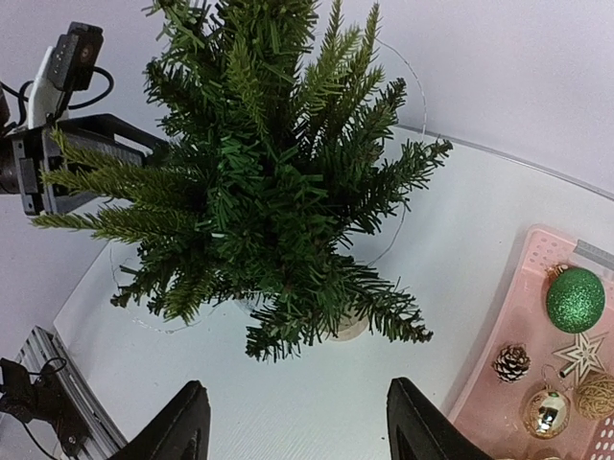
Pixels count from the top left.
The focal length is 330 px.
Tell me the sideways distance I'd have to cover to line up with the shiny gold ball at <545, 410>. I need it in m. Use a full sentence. Lining my fingers up with the shiny gold ball at <545, 410> takes a sideways move of 0.257 m to the right.
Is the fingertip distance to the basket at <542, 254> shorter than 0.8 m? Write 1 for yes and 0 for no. 1
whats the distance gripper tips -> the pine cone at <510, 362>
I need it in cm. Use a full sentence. The pine cone at <510, 362> lies roughly 31.3 cm from the fingertips.
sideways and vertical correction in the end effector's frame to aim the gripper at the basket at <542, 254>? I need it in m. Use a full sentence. To line the gripper up with the basket at <542, 254> in its own frame, it should move 0.302 m to the right and 0.086 m down.
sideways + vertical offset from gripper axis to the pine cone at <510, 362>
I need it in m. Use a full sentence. To center the pine cone at <510, 362> on the tool axis, the gripper moves 0.230 m to the right and 0.168 m down.
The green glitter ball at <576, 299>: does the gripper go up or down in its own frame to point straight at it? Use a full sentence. To aim directly at the green glitter ball at <576, 299>, the end effector must shift, in its own frame, down.
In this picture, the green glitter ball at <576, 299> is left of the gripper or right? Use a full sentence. The lateral correction needed for the green glitter ball at <576, 299> is to the right.
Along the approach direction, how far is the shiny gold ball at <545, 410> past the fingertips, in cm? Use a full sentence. Ignoring sideways offset, the shiny gold ball at <545, 410> is ahead of the fingertips along the tool axis by 7.0 cm.
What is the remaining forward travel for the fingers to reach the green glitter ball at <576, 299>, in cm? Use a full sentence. Counting only the direction the gripper points, the green glitter ball at <576, 299> is ahead of the jaw tips by 14.4 cm.
